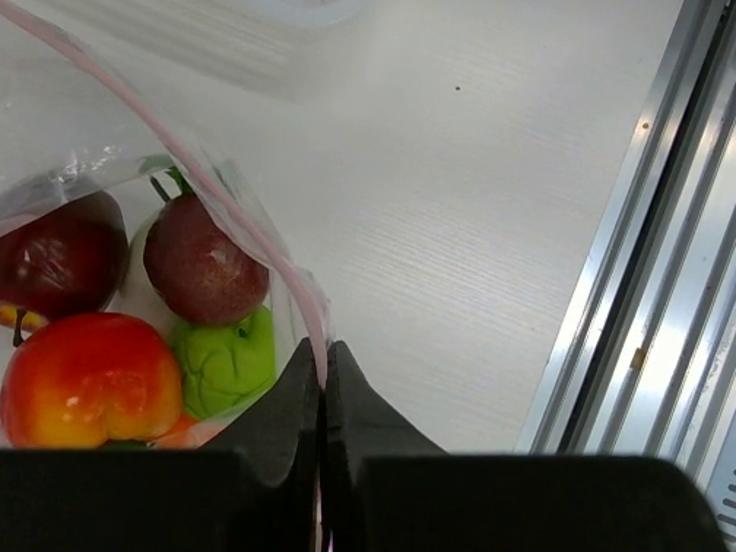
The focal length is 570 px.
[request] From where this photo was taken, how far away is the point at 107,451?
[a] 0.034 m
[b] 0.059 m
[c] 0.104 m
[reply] [a]
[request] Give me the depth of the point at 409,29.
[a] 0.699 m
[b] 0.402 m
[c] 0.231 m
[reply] [b]
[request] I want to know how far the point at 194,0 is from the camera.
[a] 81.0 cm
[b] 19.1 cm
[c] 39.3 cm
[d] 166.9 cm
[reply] [c]
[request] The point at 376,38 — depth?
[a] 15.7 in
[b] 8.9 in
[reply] [a]
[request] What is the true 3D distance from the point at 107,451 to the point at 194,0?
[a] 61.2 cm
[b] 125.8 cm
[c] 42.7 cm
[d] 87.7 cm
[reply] [c]
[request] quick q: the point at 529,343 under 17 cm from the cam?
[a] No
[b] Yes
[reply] [a]
